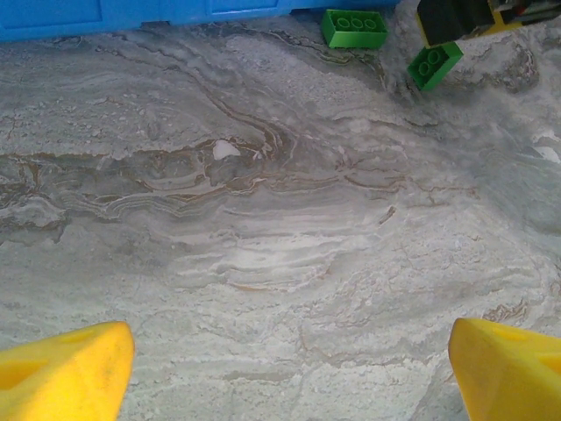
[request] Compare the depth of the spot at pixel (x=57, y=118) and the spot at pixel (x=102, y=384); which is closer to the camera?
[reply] the spot at pixel (x=102, y=384)
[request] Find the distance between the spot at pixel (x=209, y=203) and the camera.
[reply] 260 millimeters
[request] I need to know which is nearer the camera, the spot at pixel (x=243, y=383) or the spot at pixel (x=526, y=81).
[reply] the spot at pixel (x=243, y=383)
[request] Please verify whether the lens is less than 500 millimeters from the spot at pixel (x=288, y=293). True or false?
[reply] true
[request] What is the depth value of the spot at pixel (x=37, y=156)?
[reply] 240 millimeters
